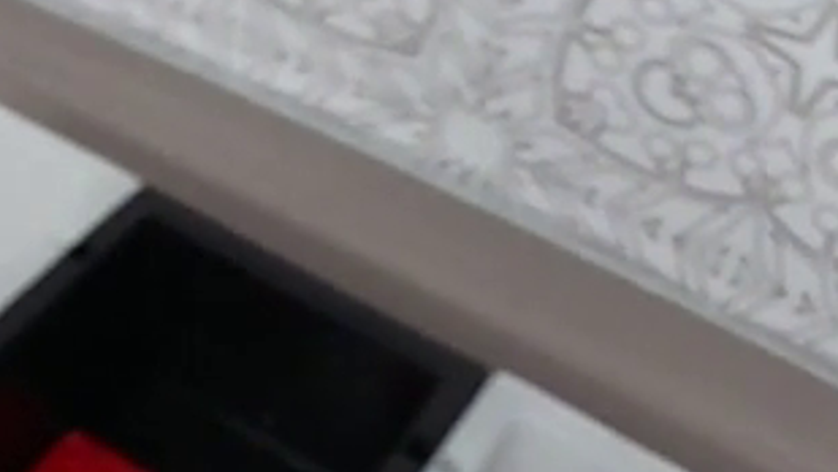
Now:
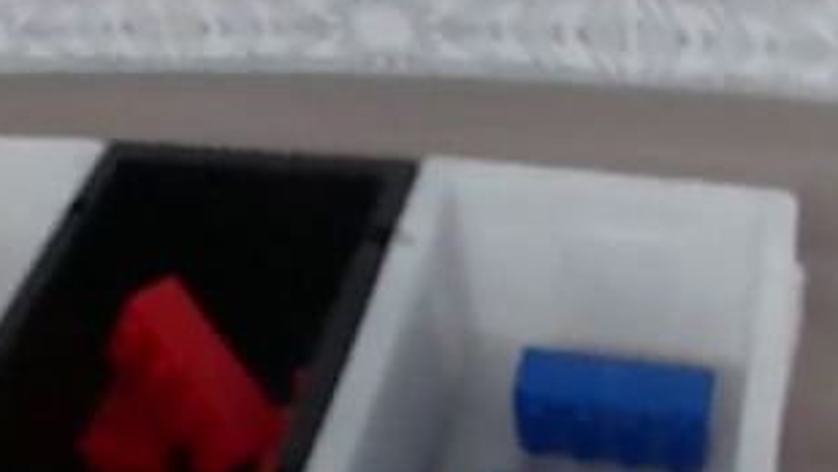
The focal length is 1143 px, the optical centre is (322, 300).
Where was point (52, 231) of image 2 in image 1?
[42, 273]
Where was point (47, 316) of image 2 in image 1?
[1, 374]
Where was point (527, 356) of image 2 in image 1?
out of view
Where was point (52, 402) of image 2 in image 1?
out of view
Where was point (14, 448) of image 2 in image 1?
out of view
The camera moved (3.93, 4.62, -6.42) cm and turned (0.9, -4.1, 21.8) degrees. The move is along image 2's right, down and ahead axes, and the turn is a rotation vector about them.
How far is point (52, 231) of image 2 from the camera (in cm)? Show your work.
Match in image 1: (42, 273)
Lens distortion: small
Corrected for the turn = (42, 273) rotated by (-0.9, 4.1, -21.8) degrees = (138, 380)
Disparity in y = 380 - 231 = 149 px
Pixels from centre = 380 - 300 = 80 px
Depth = (focal length * move down - pixels from centre * move ahead) / disparity = (1143 * 4.62 - 80 * (-6.42)) / 149 = (5280.66 - (-513.6)) / 149 = 5794.26 / 149 = 38.9 cm
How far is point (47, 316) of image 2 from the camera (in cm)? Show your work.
Match in image 1: (1, 374)
Lens distortion: too large to triangulate
Depth by eye: about 36.9 cm
